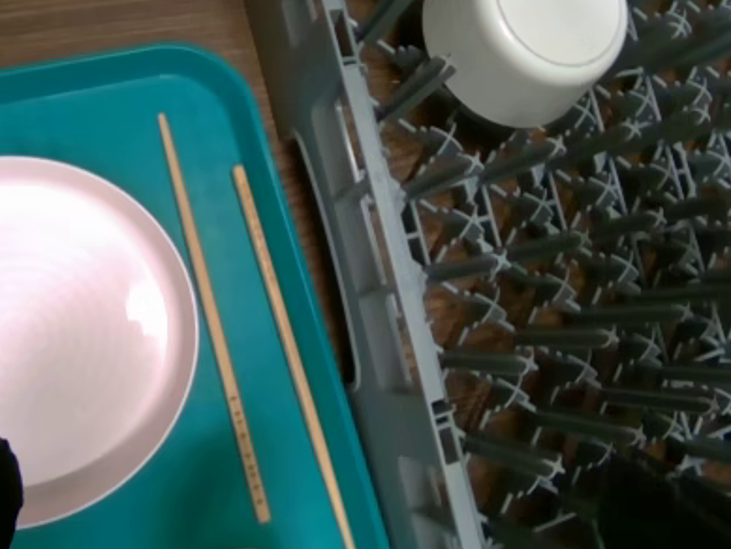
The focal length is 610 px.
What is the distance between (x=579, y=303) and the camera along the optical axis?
420 mm

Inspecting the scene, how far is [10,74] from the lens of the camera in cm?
30.7

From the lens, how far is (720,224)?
17.78 inches

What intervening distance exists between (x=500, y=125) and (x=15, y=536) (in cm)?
36.8

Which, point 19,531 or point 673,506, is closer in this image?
point 673,506

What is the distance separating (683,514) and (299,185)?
12.20 inches

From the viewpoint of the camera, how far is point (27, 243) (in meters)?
0.311

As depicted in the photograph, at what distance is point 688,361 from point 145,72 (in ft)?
1.322

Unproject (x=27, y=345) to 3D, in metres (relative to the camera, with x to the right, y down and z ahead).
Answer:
(-0.178, 0.037, 0.308)

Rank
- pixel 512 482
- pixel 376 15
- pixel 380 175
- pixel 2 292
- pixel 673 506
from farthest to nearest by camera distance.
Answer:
pixel 512 482
pixel 376 15
pixel 2 292
pixel 380 175
pixel 673 506

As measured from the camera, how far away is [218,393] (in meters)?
0.342

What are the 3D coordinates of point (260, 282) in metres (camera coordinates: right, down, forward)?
(-0.062, 0.005, 0.355)

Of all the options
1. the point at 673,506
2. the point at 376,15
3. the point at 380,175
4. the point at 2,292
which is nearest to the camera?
the point at 673,506

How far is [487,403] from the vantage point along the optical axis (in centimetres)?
38.7

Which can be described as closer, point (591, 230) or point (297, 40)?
point (297, 40)

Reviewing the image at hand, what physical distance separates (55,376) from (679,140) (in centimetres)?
44.0

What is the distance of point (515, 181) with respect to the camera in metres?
0.415

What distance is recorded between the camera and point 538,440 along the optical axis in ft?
1.321

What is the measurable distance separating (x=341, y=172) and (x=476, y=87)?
94mm

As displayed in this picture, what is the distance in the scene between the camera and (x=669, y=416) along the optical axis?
412 mm

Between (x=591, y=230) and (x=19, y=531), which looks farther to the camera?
(x=591, y=230)

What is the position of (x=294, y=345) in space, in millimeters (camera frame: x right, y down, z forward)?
(-42, 41, 355)

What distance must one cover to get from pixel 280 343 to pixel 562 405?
189 mm
